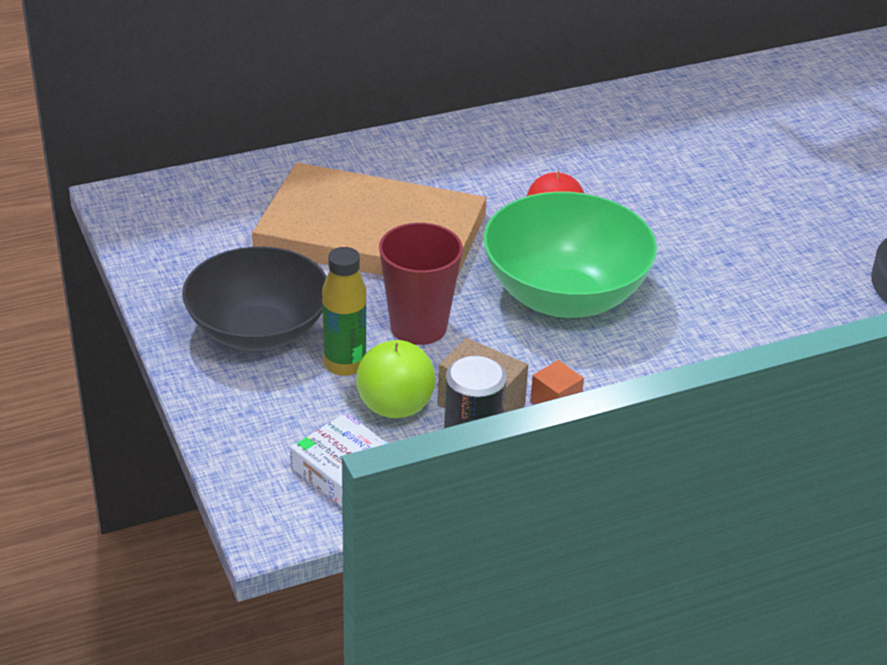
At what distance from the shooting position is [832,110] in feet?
6.795

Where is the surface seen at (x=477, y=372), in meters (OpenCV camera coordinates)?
(0.030, 0.035, 1.457)

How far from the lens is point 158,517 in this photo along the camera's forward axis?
2.367 meters

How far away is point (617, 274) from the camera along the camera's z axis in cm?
177.2

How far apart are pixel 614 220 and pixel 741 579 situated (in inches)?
27.50

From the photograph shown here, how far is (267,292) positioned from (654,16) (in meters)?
0.733

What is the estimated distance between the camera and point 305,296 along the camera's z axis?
5.641 ft

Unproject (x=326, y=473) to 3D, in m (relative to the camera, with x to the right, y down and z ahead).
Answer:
(-0.106, 0.128, 1.506)

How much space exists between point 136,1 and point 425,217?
411mm

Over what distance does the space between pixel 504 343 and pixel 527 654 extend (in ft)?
2.061

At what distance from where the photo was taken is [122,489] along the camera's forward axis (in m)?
2.307

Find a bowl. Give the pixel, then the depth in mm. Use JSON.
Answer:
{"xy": [569, 252], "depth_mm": 1803}

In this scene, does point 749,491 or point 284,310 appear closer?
point 749,491

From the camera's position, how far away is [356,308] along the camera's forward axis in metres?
1.603

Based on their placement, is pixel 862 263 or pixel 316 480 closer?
pixel 316 480

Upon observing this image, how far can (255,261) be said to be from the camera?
173.6cm

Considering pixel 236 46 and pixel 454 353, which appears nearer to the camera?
pixel 454 353

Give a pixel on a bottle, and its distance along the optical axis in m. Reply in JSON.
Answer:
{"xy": [344, 313], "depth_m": 1.602}

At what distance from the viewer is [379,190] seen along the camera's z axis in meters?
1.862
